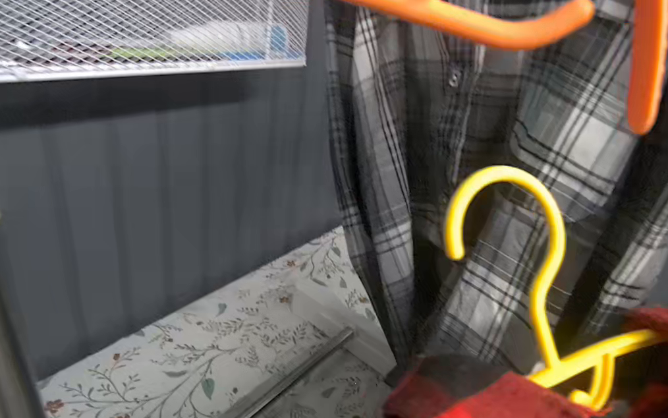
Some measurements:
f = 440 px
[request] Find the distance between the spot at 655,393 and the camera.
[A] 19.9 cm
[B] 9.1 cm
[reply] A
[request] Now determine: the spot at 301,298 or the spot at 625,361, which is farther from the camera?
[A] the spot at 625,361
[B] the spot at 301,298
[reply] B
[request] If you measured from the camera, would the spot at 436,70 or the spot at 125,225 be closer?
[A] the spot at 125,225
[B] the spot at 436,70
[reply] B
